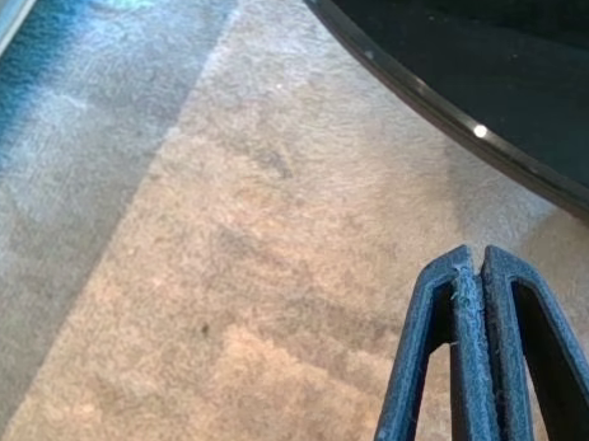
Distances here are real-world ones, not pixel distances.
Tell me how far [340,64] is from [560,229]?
0.294m

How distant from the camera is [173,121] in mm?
898

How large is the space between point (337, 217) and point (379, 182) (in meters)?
0.055

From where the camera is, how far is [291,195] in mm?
820

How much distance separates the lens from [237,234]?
2.681 ft

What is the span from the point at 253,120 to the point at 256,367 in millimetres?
267

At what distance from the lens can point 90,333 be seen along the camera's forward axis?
812 millimetres

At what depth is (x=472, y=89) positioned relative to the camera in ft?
1.057

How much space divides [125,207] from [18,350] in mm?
175

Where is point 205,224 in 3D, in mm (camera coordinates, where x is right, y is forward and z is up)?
(-85, 833, -6)

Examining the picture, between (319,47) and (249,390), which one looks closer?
(249,390)

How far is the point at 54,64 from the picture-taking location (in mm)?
974

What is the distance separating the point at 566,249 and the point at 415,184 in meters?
0.159

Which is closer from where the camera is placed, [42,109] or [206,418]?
[206,418]

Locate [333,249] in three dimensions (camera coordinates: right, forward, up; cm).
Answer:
(4.0, 78.2, -2.9)

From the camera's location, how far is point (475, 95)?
32.0cm

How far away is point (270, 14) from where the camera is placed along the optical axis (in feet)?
3.042

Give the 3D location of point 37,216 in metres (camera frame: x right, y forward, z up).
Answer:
(-0.263, 0.891, 0.001)

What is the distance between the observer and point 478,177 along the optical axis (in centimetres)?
77.8

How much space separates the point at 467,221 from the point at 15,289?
1.496 feet
